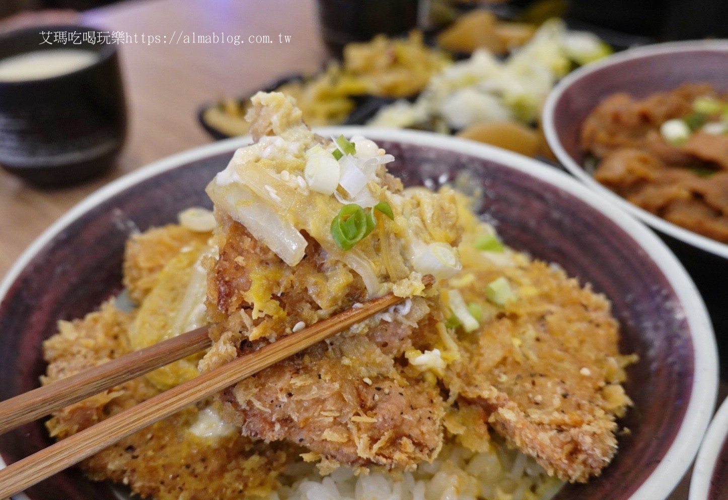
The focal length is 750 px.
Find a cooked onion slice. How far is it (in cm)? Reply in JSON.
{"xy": [261, 222], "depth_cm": 17.7}
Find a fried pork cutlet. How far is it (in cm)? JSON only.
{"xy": [313, 289], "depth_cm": 18.2}
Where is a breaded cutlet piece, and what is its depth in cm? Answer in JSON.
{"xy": [324, 375], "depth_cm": 18.3}
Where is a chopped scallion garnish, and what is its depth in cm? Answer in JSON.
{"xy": [355, 224], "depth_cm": 17.7}
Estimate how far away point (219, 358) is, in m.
0.182
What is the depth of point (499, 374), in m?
0.208
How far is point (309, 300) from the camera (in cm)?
18.5
